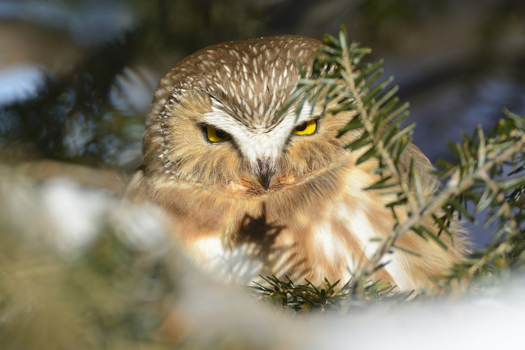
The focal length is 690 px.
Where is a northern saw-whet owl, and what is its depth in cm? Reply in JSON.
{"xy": [268, 174], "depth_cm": 21.3}
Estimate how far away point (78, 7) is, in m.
0.270
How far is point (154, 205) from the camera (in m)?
0.225
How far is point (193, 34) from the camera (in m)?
0.270
